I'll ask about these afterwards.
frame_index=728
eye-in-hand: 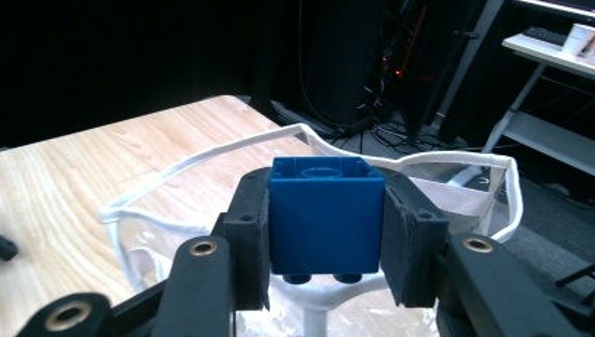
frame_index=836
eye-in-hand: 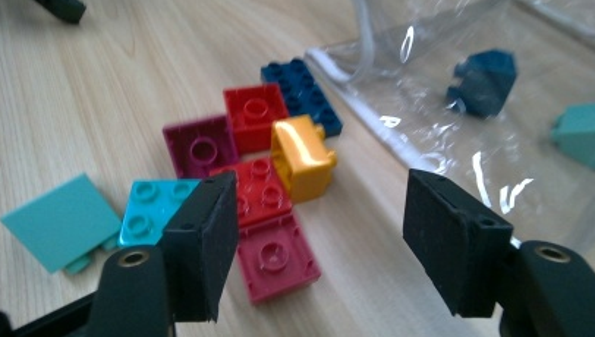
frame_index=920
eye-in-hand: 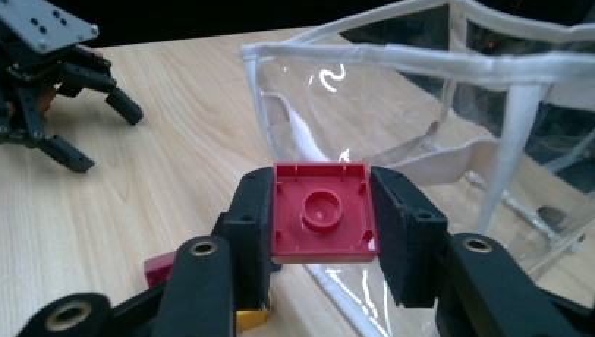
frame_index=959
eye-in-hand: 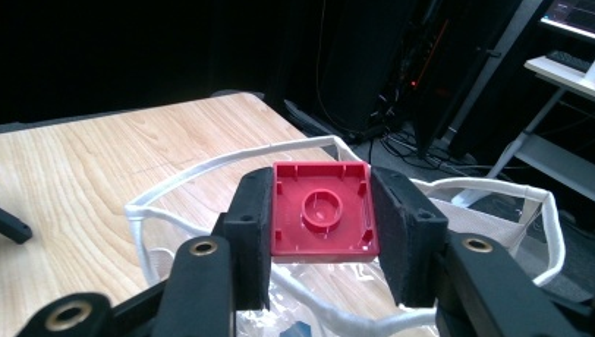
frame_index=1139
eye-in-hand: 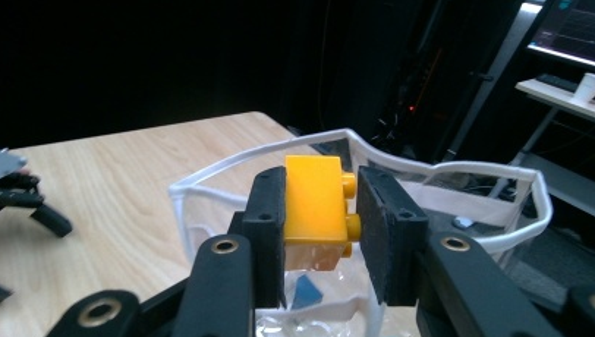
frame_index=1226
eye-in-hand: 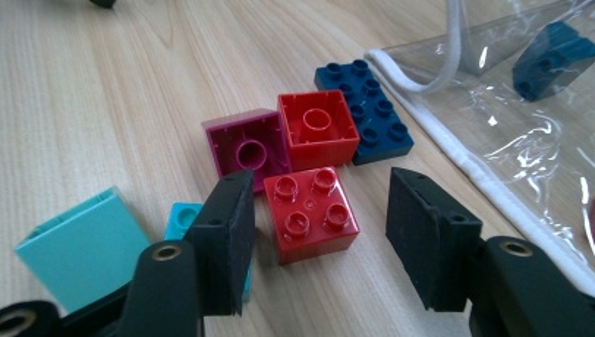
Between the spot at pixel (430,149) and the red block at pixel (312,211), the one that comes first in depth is the red block at pixel (312,211).
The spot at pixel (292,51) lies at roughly 0.7 ft from the camera.
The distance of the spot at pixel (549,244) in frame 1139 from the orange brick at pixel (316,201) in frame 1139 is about 7.0 ft.
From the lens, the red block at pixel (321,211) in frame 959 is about 0.3 ft away.
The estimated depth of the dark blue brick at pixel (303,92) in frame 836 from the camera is 0.7 ft.
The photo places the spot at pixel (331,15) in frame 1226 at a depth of 0.8 ft.
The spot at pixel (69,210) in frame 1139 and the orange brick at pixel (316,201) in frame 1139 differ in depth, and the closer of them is the orange brick at pixel (316,201) in frame 1139.
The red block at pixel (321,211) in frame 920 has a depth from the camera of 0.3 ft.
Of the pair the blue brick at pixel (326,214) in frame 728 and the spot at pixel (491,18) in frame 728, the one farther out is the spot at pixel (491,18) in frame 728.
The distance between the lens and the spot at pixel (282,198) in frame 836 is 0.5 ft.
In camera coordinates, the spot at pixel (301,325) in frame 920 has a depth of 0.8 ft.
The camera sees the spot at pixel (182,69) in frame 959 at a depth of 4.7 ft.
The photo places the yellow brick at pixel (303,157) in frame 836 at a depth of 0.5 ft.
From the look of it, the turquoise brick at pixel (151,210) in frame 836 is 0.5 ft from the camera.
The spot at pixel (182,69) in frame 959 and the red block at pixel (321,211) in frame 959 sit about 5.0 ft from each other.
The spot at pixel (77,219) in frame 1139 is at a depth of 1.3 ft.
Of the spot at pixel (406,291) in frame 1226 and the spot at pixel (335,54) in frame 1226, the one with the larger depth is the spot at pixel (335,54) in frame 1226.
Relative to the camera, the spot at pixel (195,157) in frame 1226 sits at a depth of 0.5 ft.
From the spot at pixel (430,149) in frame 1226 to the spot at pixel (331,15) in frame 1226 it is 0.4 ft.
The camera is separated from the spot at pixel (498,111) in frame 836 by 0.7 ft.
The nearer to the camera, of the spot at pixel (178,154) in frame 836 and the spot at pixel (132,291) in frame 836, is the spot at pixel (132,291) in frame 836.
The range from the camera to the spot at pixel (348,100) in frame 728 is 5.4 ft.
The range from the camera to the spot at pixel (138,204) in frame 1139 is 1.4 ft.
